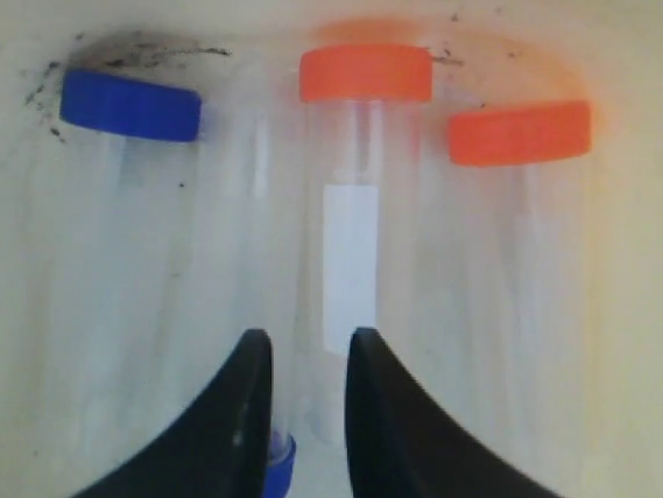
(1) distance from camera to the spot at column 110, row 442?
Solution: The depth of the spot at column 110, row 442 is 17.8 cm.
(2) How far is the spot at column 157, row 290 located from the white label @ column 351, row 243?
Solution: The real-world distance between the spot at column 157, row 290 and the white label @ column 351, row 243 is approximately 6.0 cm.
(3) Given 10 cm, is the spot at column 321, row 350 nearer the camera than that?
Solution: nope
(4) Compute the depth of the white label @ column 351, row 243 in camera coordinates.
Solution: Relative to the camera, the white label @ column 351, row 243 sits at a depth of 16.8 cm.
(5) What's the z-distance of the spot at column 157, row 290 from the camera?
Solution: The spot at column 157, row 290 lies at roughly 17.3 cm from the camera.
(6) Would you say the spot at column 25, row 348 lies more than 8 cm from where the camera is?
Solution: yep
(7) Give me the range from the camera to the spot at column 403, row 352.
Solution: The camera sees the spot at column 403, row 352 at a depth of 17.6 cm.
